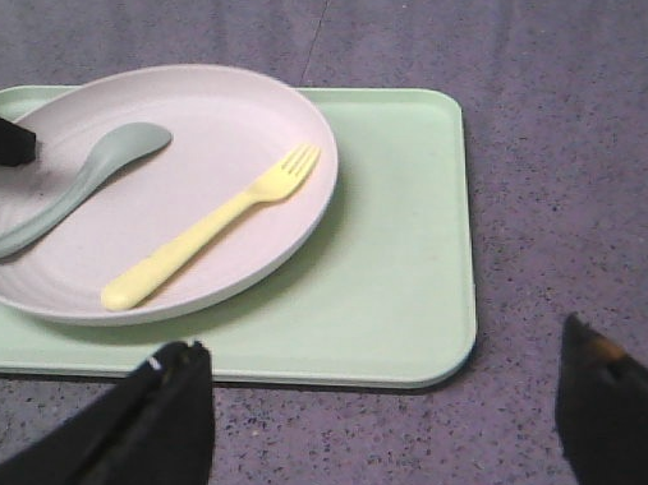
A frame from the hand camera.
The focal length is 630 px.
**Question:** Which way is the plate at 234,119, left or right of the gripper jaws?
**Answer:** Left.

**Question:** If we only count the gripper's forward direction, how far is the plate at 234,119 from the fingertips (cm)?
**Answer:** Approximately 35.9 cm.

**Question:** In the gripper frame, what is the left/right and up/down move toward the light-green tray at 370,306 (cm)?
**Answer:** 0.3 cm to the left, then 9.6 cm down.

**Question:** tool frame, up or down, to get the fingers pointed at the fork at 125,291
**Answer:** Down.

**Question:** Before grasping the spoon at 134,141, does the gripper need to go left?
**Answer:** Yep.

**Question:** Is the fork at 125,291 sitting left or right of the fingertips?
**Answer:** Left.

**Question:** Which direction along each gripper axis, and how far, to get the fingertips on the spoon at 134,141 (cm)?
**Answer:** 16.7 cm to the left, then 3.8 cm down, then 32.8 cm forward.

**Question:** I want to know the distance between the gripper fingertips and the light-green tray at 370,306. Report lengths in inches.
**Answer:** Approximately 8.7 in.

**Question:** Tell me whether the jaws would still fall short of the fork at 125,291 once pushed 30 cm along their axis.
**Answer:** Nope.

